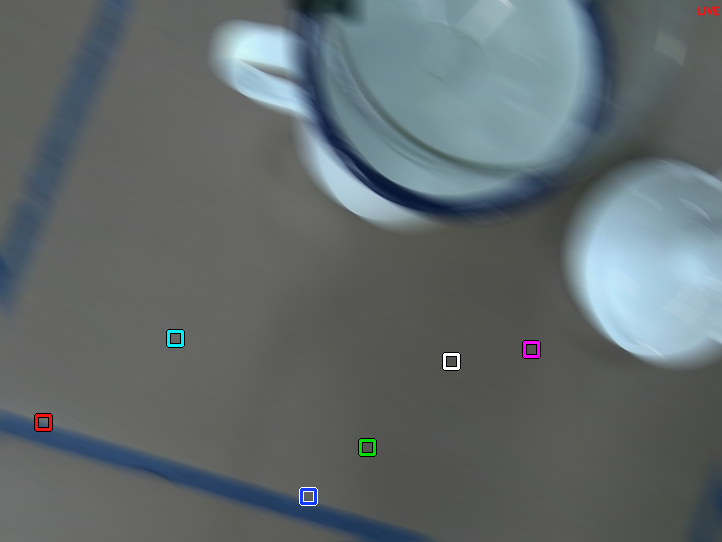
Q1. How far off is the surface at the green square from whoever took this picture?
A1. Roughly 10.7 inches

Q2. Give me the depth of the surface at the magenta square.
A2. Roughly 11.3 inches

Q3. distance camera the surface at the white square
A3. Roughly 11.0 inches

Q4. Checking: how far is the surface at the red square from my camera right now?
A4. Roughly 9.8 inches

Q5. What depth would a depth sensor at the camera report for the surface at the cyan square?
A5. Roughly 10.2 inches

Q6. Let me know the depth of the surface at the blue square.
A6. Roughly 10.5 inches

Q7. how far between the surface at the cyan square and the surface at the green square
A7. Roughly 4.4 inches

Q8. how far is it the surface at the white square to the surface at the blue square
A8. Roughly 4.0 inches

